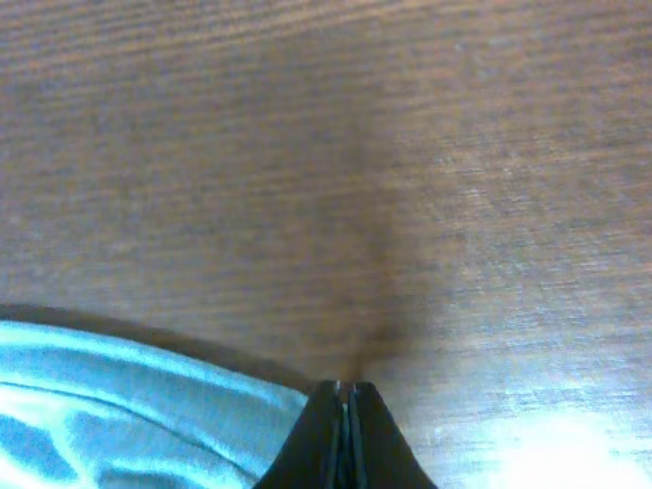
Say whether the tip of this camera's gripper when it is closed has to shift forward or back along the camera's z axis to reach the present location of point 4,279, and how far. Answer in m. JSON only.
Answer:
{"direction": "forward", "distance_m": 0.019}

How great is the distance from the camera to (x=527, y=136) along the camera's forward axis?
96 mm

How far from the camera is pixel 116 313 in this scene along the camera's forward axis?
111mm

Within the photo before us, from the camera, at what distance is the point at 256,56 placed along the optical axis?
0.10 metres

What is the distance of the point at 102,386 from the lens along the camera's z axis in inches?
4.29

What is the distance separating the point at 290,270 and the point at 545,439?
2.79 inches

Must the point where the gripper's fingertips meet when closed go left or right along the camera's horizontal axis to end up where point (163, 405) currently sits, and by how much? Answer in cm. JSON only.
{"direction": "left", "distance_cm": 4.3}

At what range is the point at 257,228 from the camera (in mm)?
105

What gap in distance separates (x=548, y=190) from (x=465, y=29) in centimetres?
4.0

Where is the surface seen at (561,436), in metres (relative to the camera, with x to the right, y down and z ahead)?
(0.054, 0.044, 0.099)

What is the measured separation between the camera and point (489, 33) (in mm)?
96

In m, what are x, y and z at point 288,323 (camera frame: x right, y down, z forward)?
(-0.009, 0.019, 0.105)

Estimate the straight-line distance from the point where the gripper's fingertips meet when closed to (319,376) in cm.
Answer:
1.2

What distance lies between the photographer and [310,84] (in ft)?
0.33

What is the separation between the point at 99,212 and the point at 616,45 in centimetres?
12.5

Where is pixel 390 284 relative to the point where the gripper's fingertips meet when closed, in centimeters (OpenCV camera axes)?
(1.1, -2.5, 0.7)

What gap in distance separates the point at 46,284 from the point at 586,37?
14.0cm

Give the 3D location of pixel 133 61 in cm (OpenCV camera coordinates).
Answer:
(-4.6, -4.4, 10.6)

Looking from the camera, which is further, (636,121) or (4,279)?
(4,279)

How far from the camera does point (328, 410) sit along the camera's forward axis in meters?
0.08

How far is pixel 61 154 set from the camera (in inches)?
4.32

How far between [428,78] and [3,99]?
0.10 m
